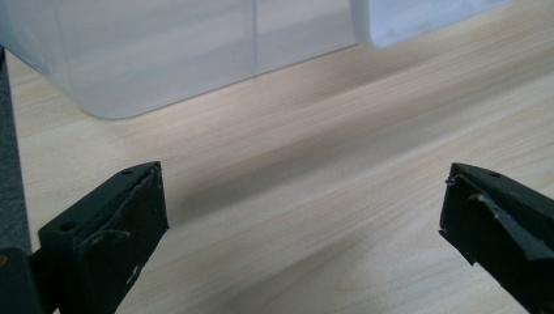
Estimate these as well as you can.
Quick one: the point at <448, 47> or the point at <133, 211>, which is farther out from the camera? The point at <448, 47> is more distant.
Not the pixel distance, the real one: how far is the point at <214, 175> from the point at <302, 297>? approx 6.7 cm
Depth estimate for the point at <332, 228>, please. It's roughly 13.2 cm from the lens.
